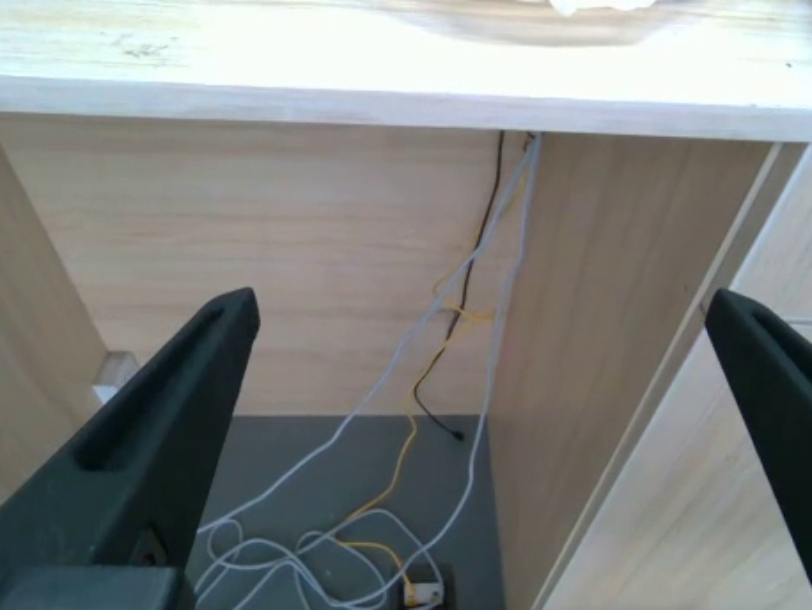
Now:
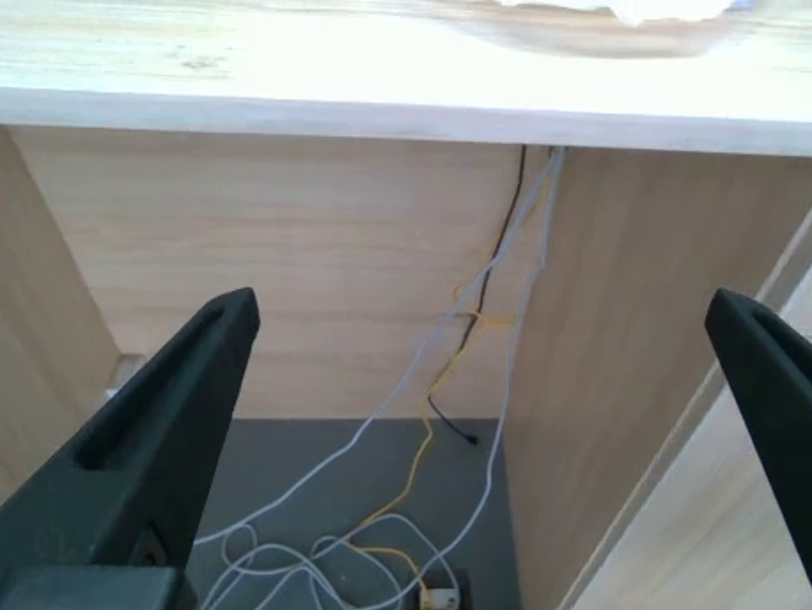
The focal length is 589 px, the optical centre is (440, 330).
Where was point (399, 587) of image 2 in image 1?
[384, 581]
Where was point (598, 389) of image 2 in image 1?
[570, 380]
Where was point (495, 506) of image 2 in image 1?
[478, 500]
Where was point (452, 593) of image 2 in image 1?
[436, 587]
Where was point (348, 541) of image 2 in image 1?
[333, 536]
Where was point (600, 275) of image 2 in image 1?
[571, 268]
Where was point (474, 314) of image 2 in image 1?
[456, 310]
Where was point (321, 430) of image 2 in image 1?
[306, 426]
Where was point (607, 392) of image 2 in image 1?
[578, 383]
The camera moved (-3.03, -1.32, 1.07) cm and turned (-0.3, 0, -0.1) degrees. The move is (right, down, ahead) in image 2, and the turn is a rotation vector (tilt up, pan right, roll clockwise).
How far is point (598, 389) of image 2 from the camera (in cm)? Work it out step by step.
Match in image 1: (570, 380)
Lens distortion: small
With the camera's turn undone = (570, 380) rotated by (0.3, 0, 0.1) degrees = (570, 377)
Parallax in x = 570 - 598 = -28 px
Pixels from centre = 570 - 440 = 130 px
Depth = (focal length · move right - pixels from centre · move ahead) / parallax = (589 · (-3.03) - 130 · 1.07) / (-28) = (-1784.67 - 139.1) / (-28) = -1923.77 / (-28) = 68.7 cm
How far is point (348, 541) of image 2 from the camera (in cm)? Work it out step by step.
Match in image 1: (333, 536)
Lens distortion: small
With the camera's turn undone = (333, 536) rotated by (0.3, 0, 0.1) degrees = (333, 532)
Parallax in x = 333 - 348 = -15 px
Pixels from centre = 333 - 440 = -107 px
Depth = (focal length · move right - pixels from centre · move ahead) / parallax = (589 · (-3.03) - (-107) · 1.07) / (-15) = (-1784.67 - (-114.49)) / (-15) = -1670.18 / (-15) = 111.3 cm
